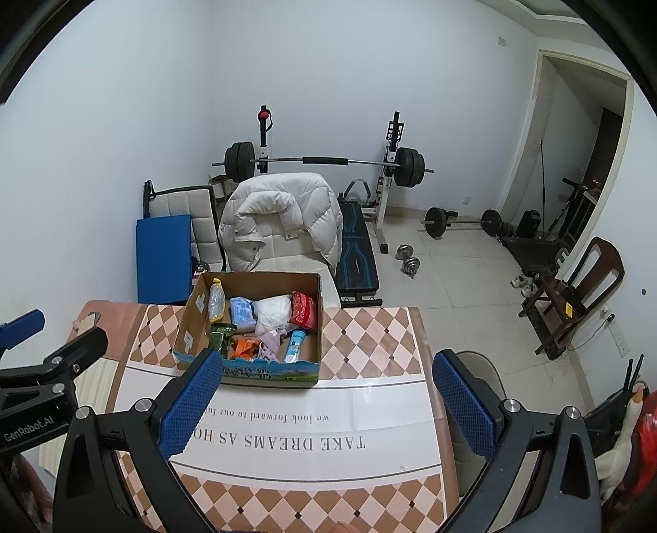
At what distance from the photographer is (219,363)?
10.6 centimetres

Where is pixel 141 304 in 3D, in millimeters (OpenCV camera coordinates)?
(-603, 86, 659)

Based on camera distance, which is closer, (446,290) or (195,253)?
(195,253)

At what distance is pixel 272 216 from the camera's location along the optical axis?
1.12 meters

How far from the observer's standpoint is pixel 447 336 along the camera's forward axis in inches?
56.90

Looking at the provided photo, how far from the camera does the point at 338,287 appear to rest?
1594mm

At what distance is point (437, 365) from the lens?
102 millimetres

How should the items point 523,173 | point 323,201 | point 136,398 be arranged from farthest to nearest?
point 523,173, point 323,201, point 136,398

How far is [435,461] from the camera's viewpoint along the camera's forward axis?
41.1 centimetres

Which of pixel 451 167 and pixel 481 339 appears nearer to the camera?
pixel 481 339

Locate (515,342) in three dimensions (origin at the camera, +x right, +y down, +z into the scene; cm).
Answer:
(135.6, 45.7, 140.3)

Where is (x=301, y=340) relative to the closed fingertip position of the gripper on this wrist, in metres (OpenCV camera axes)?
(-0.061, 0.111, 0.464)

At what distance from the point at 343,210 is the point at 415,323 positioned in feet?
5.04

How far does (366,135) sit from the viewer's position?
1.81 meters

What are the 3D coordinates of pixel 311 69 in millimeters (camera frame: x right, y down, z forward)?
(-110, -1550, 1397)

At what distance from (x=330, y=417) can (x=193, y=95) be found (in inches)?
74.85

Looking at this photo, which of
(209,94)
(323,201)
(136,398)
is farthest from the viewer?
(209,94)

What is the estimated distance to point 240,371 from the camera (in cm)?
50.2

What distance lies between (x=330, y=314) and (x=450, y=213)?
2199mm

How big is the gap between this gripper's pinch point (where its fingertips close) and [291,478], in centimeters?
45.4

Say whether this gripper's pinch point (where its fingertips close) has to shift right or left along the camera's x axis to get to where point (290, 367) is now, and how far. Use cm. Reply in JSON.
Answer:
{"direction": "left", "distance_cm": 7.4}

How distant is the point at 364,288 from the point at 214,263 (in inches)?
36.03

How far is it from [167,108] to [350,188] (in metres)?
1.59

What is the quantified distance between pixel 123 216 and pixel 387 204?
2.14 metres

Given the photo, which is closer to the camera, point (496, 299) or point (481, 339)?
point (481, 339)

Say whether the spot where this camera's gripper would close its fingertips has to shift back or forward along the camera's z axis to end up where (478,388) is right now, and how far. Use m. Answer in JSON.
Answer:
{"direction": "back", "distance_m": 0.053}

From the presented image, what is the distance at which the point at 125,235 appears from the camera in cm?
87.0
